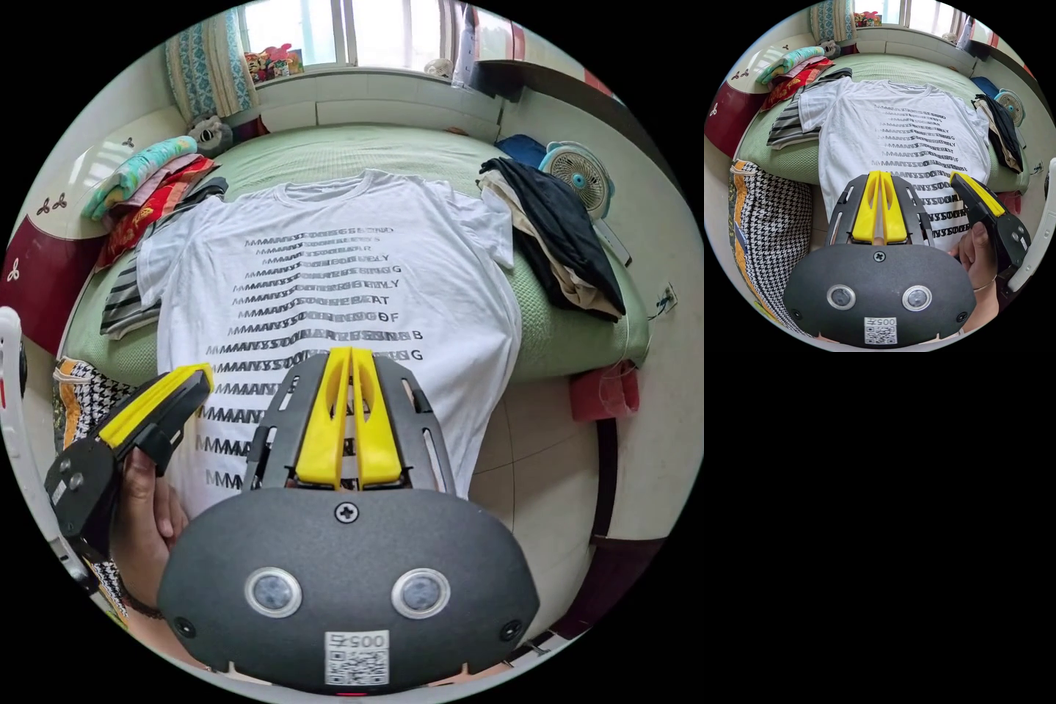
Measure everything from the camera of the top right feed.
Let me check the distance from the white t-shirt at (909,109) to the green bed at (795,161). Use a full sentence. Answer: Measured in 3D, the distance from the white t-shirt at (909,109) to the green bed at (795,161) is 44.7 cm.
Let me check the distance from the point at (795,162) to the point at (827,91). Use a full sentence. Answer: Measured in 3D, the distance from the point at (795,162) to the point at (827,91) is 29.2 cm.
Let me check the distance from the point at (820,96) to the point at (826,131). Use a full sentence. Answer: Measured in 3D, the distance from the point at (820,96) to the point at (826,131) is 17.9 cm.
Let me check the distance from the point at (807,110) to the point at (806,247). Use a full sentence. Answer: Measured in 3D, the distance from the point at (807,110) to the point at (806,247) is 85.5 cm.
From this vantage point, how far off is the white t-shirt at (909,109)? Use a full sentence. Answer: From the viewpoint of this photo, the white t-shirt at (909,109) is 32.7 cm away.
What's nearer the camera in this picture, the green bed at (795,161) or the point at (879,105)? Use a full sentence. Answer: Between the green bed at (795,161) and the point at (879,105), the one that comes first in depth is the green bed at (795,161).
